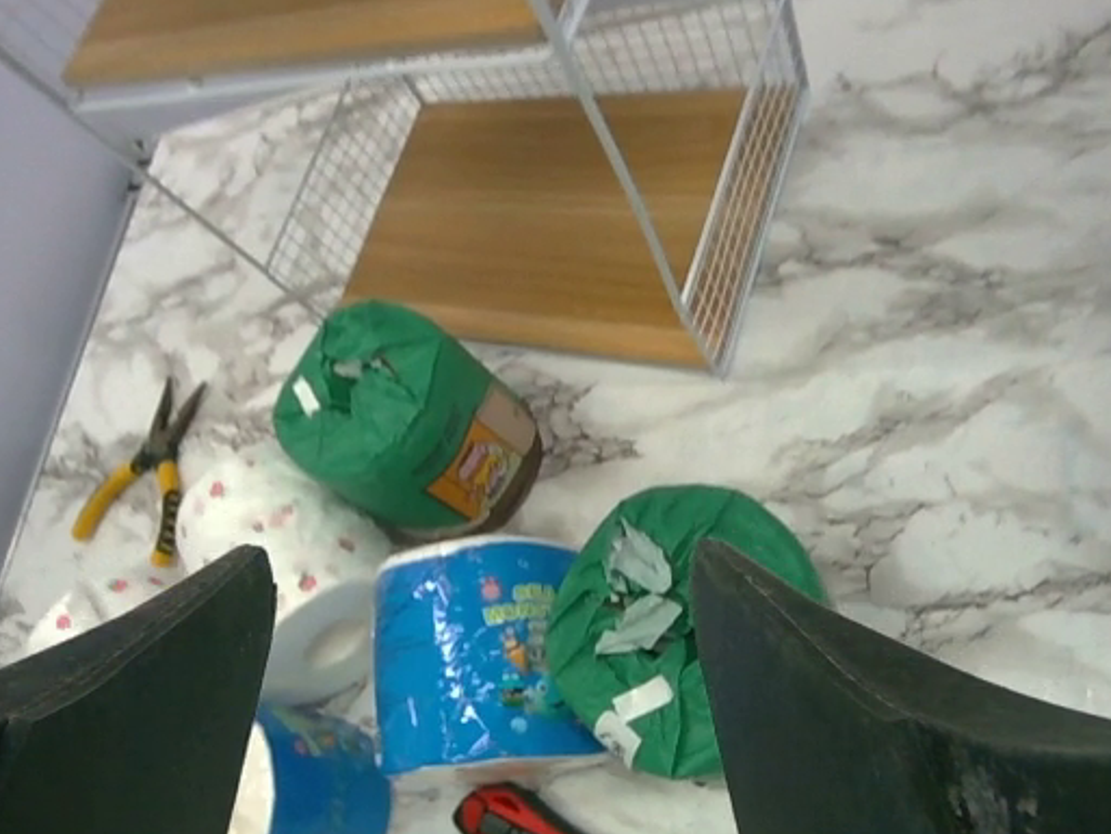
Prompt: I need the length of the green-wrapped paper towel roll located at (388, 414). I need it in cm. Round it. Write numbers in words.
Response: Fifteen centimetres.

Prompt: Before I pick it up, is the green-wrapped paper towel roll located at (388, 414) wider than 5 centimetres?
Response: Yes.

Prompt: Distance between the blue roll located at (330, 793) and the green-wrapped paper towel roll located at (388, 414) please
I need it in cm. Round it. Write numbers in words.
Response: Twenty centimetres.

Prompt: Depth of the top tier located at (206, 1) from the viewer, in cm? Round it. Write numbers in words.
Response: Thirty-eight centimetres.

